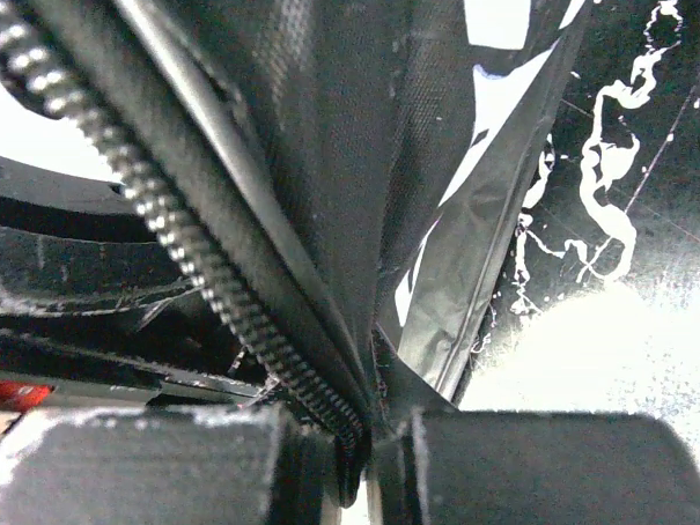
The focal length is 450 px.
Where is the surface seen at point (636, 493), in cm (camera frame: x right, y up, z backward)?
(2.0, -1.6, -3.0)

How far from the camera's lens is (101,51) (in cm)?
5.4

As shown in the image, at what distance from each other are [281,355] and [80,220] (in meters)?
0.070

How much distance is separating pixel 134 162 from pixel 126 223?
0.069 m

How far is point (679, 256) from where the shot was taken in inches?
7.44

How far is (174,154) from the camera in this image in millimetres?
61

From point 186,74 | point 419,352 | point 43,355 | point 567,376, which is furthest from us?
point 419,352

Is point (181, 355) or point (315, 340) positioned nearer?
point (315, 340)

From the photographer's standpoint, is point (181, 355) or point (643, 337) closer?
point (181, 355)

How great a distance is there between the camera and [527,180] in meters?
0.232

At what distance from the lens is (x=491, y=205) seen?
24.9cm

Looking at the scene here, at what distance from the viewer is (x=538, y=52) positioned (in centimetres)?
21.0

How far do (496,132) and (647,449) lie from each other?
0.226m

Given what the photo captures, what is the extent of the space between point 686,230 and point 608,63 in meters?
0.079

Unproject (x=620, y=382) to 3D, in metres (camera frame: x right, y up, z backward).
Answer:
(0.136, -0.060, -0.221)

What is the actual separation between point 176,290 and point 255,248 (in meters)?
0.046

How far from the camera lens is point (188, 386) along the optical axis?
119mm

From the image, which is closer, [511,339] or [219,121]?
[219,121]

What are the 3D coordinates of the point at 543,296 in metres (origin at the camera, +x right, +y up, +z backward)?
(0.104, -0.018, -0.241)

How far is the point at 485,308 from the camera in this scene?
270 millimetres

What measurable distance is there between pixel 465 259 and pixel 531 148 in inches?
2.92

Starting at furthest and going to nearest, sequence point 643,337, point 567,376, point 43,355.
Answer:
point 567,376 > point 643,337 > point 43,355

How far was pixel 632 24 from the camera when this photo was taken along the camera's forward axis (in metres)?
0.182
